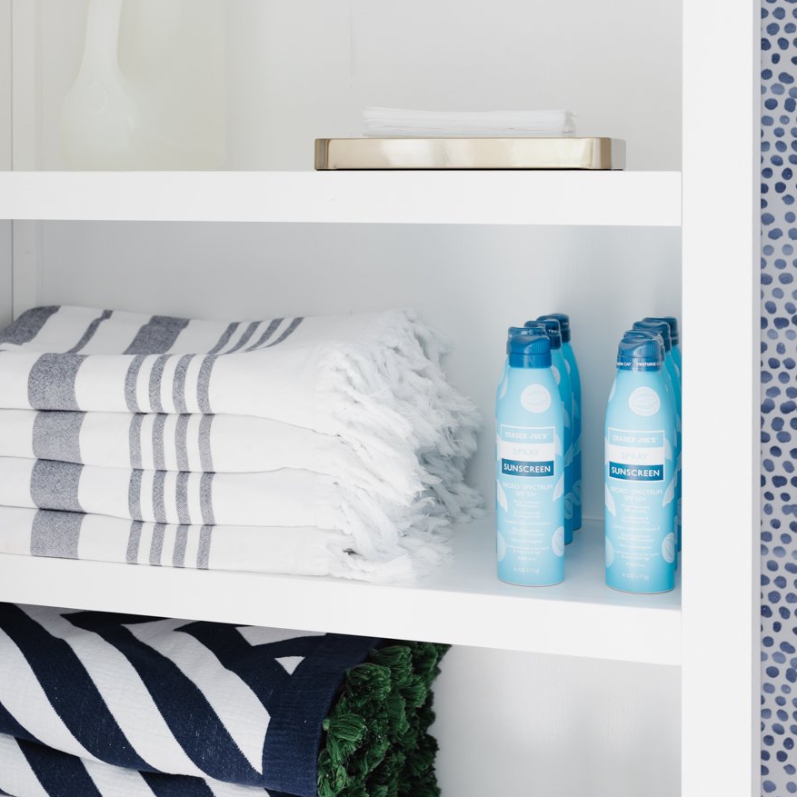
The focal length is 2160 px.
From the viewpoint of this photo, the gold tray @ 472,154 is 1.63 m away.
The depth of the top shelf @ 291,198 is 1.67 m.
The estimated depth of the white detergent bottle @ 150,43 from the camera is 1.76 m.
